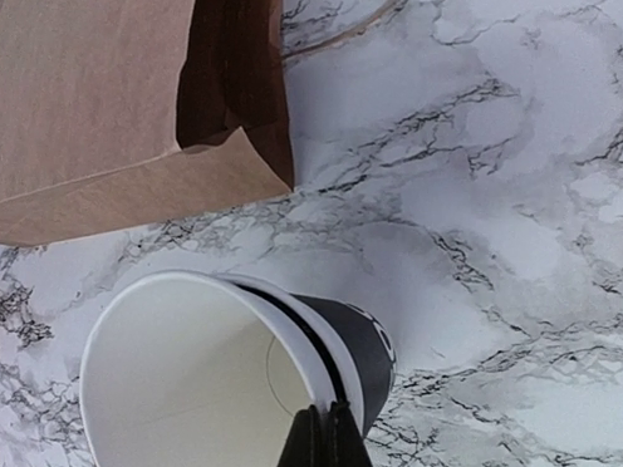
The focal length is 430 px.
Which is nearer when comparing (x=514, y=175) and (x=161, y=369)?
(x=161, y=369)

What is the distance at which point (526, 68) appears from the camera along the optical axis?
21.8 cm

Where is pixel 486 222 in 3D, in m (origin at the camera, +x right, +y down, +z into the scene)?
(0.093, -0.005, 0.218)

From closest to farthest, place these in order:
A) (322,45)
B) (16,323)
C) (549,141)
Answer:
(549,141)
(322,45)
(16,323)

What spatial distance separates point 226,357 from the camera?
16.0 cm

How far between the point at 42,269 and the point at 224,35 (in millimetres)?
271

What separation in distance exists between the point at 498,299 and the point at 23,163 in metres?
0.267

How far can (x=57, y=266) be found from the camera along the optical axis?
34.9 centimetres

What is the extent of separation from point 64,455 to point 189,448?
0.943 feet

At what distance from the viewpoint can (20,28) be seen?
248 millimetres

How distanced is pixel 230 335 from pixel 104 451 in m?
0.063

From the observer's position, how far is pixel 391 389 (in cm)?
21.0

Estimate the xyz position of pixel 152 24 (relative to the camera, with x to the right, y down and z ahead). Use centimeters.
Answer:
(-7.7, -9.9, 18.2)

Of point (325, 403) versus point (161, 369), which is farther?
point (161, 369)

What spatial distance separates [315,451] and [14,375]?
1.424 feet

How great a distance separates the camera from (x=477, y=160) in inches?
8.82

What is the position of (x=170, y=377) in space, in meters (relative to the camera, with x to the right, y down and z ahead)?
(-0.050, 0.051, 0.142)

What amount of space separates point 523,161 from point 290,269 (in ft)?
0.483

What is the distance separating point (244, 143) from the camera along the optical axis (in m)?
0.219

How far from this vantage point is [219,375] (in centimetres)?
15.9

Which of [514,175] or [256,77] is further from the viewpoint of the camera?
[256,77]

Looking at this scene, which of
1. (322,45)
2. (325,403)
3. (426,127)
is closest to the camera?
(325,403)

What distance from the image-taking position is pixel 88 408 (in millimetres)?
120
